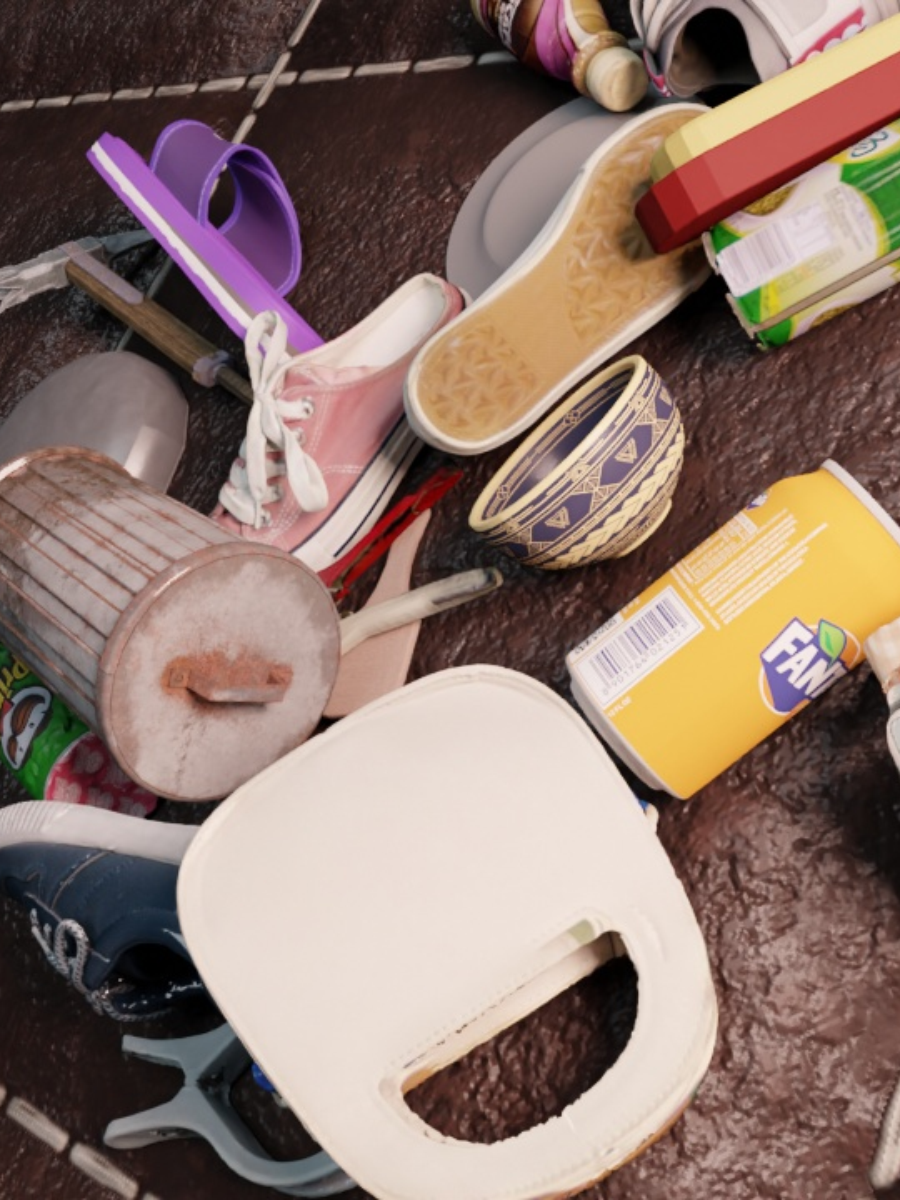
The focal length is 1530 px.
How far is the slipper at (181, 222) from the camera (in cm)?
98.6
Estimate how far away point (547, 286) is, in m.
0.77
